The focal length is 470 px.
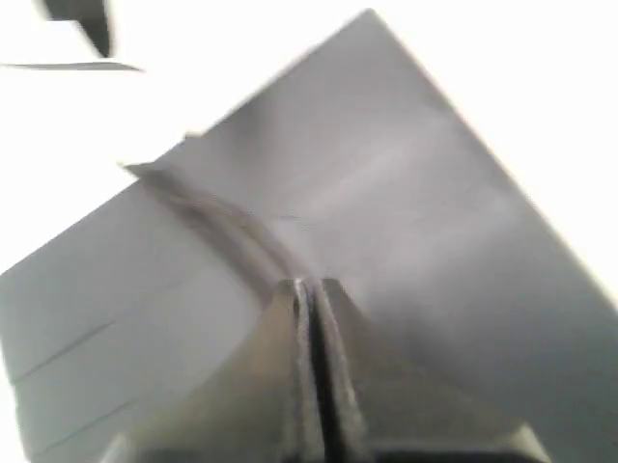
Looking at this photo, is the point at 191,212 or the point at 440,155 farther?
the point at 191,212

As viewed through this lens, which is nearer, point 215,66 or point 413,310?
point 413,310

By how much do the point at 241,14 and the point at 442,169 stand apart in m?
0.191

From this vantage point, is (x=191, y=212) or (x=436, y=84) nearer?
(x=436, y=84)

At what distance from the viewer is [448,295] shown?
0.170m

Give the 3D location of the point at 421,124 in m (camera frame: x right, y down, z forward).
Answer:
(0.044, -0.033, 0.185)

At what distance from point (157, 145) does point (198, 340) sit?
160 mm

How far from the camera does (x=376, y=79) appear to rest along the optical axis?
0.195 m

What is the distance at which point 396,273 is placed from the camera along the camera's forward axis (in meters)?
0.178

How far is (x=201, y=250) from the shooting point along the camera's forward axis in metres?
0.212

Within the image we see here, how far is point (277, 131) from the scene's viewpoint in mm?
209

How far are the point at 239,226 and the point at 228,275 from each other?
2.2 cm

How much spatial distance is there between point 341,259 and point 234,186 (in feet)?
0.199

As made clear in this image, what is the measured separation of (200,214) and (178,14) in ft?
0.590

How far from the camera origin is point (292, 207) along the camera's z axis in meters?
0.200

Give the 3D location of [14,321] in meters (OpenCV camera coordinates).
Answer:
(-0.154, 0.059, 0.252)

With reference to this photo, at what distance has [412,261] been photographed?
6.96 inches

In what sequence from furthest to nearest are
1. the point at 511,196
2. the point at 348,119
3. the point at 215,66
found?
the point at 215,66, the point at 348,119, the point at 511,196

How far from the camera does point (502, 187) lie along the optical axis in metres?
0.169

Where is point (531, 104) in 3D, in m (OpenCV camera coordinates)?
(0.102, -0.048, 0.219)

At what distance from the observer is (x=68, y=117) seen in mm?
359

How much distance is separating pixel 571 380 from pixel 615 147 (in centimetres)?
10.4

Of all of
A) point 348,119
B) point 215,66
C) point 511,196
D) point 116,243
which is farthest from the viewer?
point 215,66
